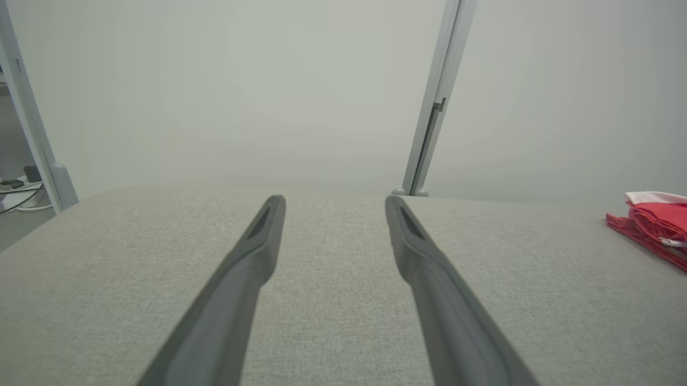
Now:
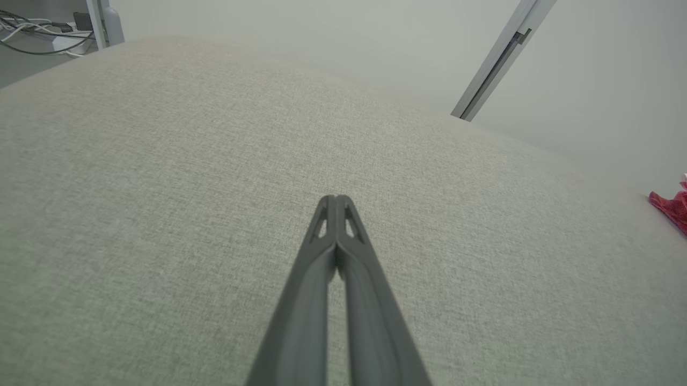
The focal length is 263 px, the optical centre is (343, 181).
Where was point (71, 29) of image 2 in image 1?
[22, 183]
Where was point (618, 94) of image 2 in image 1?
[541, 127]
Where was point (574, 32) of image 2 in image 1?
[482, 91]
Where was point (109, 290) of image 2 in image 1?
out of view
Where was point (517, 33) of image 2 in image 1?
[435, 103]
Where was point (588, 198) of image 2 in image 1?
[546, 252]
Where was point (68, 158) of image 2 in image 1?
out of view
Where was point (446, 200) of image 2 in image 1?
[400, 320]
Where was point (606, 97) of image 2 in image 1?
[533, 133]
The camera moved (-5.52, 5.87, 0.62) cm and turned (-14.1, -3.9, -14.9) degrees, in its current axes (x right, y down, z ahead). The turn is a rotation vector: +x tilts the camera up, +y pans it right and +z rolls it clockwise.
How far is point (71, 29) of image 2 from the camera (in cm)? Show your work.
In image 1: (22, 183)
Lens distortion: too large to triangulate
Estimated depth ≈ 99.2 cm
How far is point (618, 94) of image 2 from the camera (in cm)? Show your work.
In image 1: (541, 127)
Lens distortion: too large to triangulate
Estimated depth ≈ 63.2 cm
